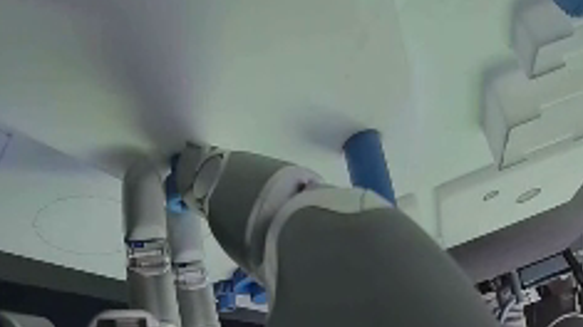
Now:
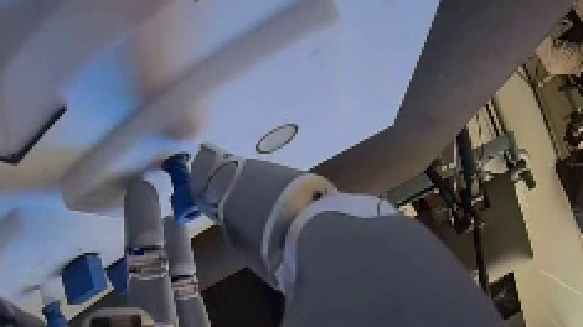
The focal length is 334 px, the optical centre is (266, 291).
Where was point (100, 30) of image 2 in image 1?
[547, 139]
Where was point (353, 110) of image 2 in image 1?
[558, 187]
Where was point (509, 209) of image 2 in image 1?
out of view
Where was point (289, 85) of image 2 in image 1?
[550, 169]
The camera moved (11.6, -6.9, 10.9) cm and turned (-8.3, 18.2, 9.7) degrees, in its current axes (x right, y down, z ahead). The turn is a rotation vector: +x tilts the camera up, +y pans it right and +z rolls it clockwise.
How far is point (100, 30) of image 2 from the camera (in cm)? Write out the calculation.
Match in image 1: (547, 139)
Lens distortion: too large to triangulate
Depth by eye ≈ 4.8 cm
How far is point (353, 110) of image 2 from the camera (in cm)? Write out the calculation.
Match in image 1: (558, 187)
Lens distortion: too large to triangulate
Depth by eye ≈ 17.7 cm
